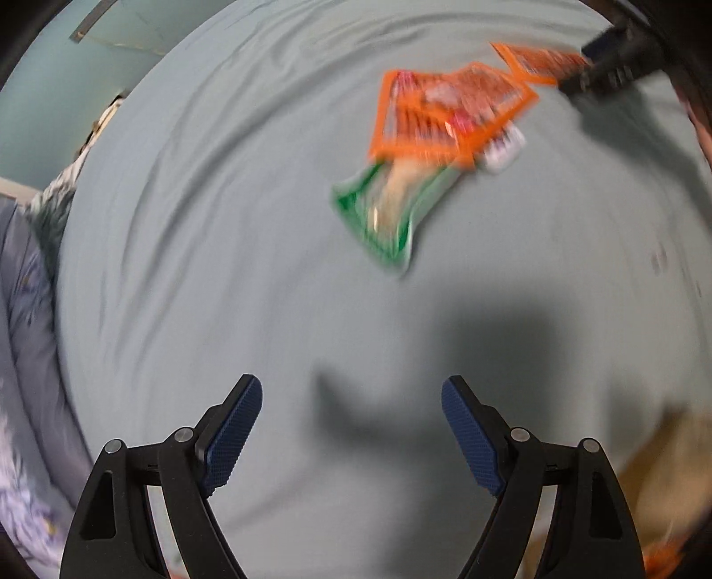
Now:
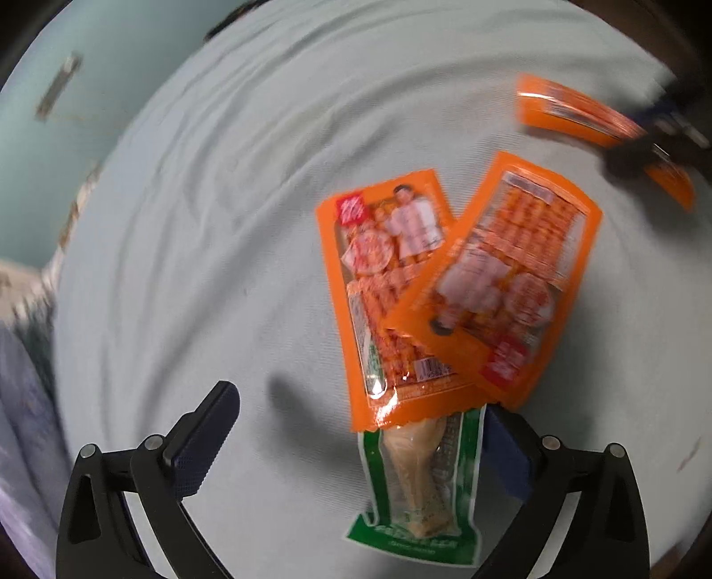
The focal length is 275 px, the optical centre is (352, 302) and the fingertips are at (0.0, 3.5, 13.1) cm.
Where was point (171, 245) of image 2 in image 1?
[254, 80]
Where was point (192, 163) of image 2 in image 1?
[277, 41]
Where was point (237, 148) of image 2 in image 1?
[318, 34]
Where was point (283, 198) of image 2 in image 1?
[352, 52]
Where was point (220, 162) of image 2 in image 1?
[303, 40]
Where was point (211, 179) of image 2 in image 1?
[296, 47]
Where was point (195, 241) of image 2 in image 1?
[278, 76]
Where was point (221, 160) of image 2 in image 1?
[304, 39]
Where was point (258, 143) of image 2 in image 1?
[336, 32]
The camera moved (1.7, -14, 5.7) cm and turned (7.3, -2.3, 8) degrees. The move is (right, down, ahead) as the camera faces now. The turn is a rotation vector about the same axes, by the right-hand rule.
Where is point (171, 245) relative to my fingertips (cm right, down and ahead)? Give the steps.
Match in image 1: (254, 80)
Lens distortion: too large to triangulate
Estimated depth ≈ 16.8 cm
Right of the camera ≈ -13.5 cm
Down from the camera ≈ -4.2 cm
Offset = (right, down, depth) - fingertips = (-13.5, -4.2, 16.8) - (0.0, 3.5, 13.1) = (-13.5, -7.7, 3.7) cm
Would closing now pinch that exact spot? no
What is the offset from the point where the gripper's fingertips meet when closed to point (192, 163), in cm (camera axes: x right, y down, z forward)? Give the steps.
Match in image 1: (277, 41)
Lens distortion: too large to triangulate
Estimated depth ≈ 18.4 cm
Right of the camera ≈ -13.8 cm
Down from the camera ≈ -11.9 cm
Offset = (right, down, depth) - fingertips = (-13.8, -11.9, 18.4) - (0.0, 3.5, 13.1) = (-13.8, -15.4, 5.3) cm
Would closing now pinch that exact spot? no
